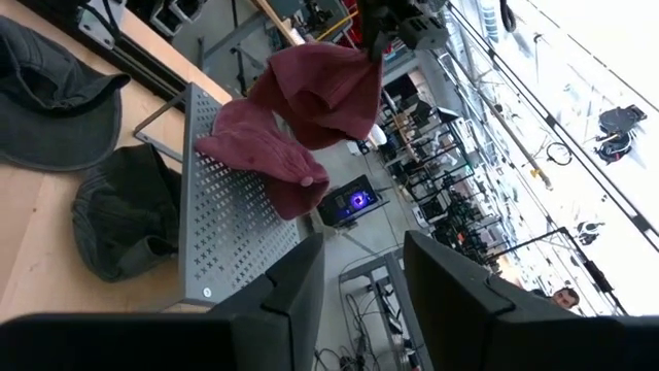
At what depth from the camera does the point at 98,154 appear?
1.366 feet

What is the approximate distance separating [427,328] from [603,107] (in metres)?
4.238

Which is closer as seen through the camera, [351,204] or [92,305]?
[92,305]

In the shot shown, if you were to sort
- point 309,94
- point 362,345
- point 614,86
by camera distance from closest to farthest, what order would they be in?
1. point 309,94
2. point 362,345
3. point 614,86

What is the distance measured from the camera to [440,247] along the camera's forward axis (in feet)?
0.291

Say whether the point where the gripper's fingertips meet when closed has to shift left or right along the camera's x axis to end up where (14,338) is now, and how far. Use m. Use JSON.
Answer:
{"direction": "left", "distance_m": 0.044}

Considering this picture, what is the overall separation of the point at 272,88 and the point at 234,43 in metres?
2.481

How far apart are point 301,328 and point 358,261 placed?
365.4cm

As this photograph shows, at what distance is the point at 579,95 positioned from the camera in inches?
136.79

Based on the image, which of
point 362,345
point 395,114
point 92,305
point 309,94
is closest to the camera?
point 92,305

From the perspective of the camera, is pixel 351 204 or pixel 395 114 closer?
pixel 351 204

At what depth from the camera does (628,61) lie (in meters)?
3.117

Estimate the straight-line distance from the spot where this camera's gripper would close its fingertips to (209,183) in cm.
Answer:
33.9

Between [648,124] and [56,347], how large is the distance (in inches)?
163.05

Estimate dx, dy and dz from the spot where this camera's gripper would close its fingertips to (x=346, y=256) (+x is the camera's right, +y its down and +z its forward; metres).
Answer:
(0.144, 0.681, 3.266)

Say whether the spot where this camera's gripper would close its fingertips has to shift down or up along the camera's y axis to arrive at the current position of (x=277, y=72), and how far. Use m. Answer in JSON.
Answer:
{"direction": "up", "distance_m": 0.177}

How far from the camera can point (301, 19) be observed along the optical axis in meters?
2.677

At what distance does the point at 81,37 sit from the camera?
50.4 cm

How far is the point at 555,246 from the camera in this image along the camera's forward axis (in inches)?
126.21

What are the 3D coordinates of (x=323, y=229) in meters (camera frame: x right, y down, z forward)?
(-0.065, 0.362, 2.867)

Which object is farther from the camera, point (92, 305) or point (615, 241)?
point (615, 241)

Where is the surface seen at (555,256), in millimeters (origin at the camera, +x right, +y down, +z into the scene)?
(2202, 674, 3213)

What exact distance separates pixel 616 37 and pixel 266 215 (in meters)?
4.239

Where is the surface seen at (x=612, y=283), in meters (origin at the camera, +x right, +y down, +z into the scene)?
(2.461, 0.845, 2.860)

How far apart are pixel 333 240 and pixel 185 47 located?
2.088 meters

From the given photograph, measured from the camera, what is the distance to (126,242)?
0.419 meters

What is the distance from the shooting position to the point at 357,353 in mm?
2653
